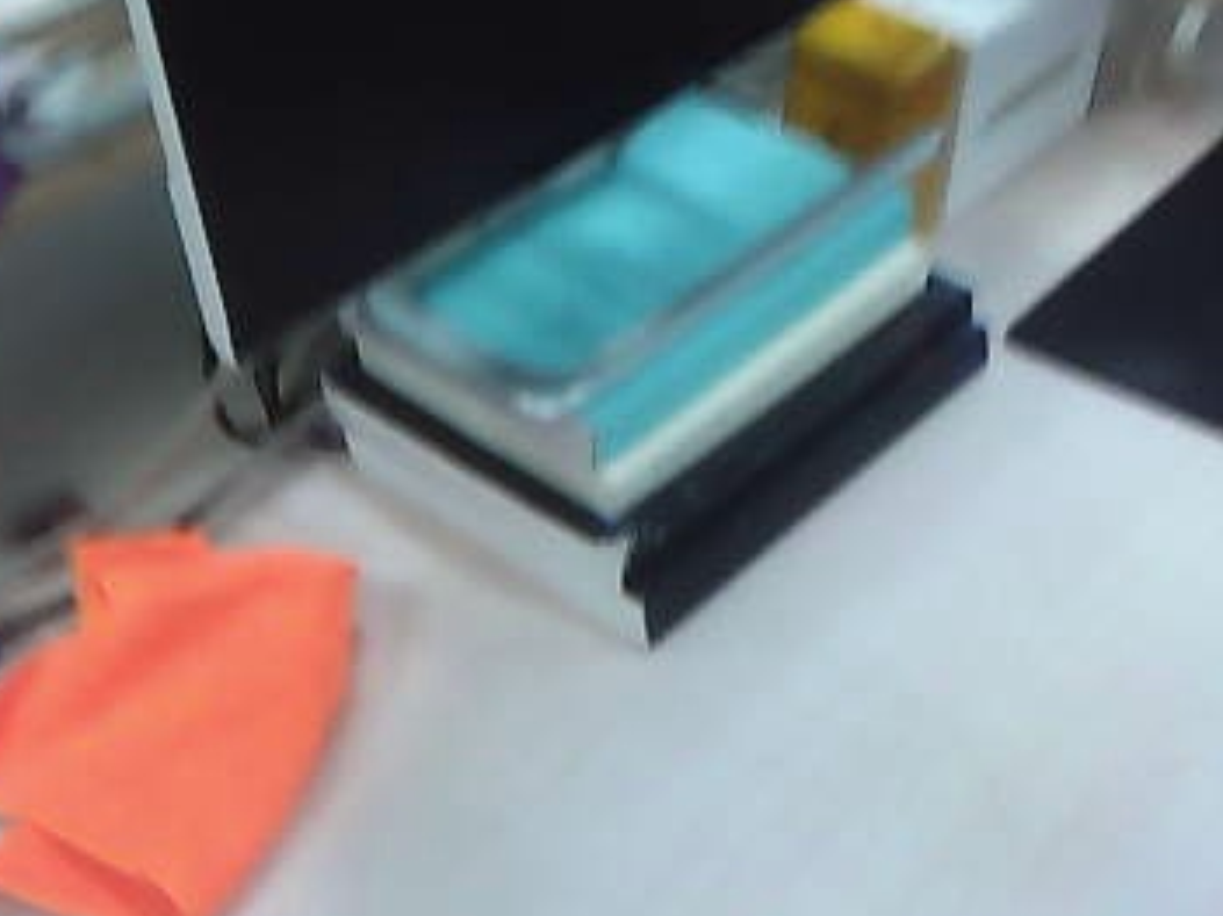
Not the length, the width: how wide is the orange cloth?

About 14.1 cm

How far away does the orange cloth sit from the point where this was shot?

About 67.5 cm

